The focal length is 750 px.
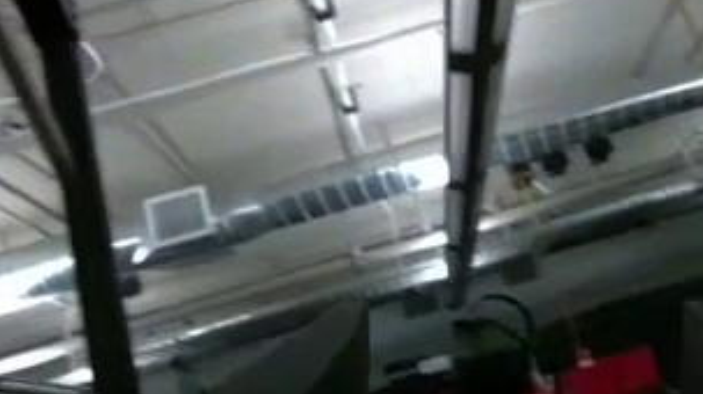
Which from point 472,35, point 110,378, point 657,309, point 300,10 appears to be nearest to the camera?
point 110,378

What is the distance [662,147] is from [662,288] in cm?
89.8

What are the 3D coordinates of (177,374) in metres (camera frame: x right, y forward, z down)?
(-1.096, 4.961, 1.143)

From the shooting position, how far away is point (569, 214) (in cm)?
458.8

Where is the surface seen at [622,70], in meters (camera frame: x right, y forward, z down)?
(1.470, 3.893, -0.684)

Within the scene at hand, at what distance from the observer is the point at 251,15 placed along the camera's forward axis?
294.8cm

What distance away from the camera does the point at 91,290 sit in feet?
2.571

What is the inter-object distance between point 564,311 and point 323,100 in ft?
6.841

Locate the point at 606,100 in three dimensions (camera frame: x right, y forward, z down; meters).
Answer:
(1.413, 3.992, -0.532)

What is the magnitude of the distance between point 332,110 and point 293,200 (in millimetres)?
543

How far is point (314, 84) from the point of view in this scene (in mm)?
3499

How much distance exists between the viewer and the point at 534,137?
3.870 meters

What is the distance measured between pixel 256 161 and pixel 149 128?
0.647 metres

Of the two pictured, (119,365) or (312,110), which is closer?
(119,365)

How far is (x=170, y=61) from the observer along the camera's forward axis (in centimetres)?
311.4

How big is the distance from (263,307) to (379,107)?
5.733 feet

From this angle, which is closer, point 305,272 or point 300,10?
point 300,10

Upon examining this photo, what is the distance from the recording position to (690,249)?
14.871 ft

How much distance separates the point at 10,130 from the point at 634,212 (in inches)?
137.35

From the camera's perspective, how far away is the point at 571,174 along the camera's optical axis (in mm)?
4625

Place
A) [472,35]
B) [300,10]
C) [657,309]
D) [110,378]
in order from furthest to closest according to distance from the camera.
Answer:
[657,309] > [300,10] > [472,35] > [110,378]

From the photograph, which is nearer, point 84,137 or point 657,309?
point 84,137

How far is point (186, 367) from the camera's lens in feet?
16.257
